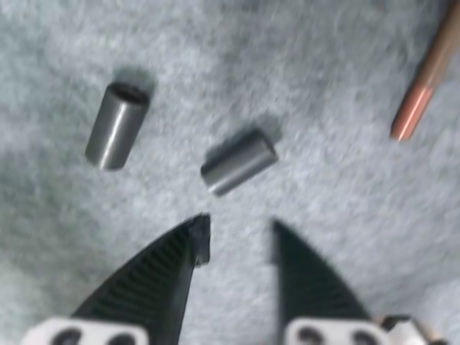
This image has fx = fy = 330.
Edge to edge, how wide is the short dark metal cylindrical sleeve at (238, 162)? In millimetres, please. 17 mm
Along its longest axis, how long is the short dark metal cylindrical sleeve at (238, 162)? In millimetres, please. 38 mm
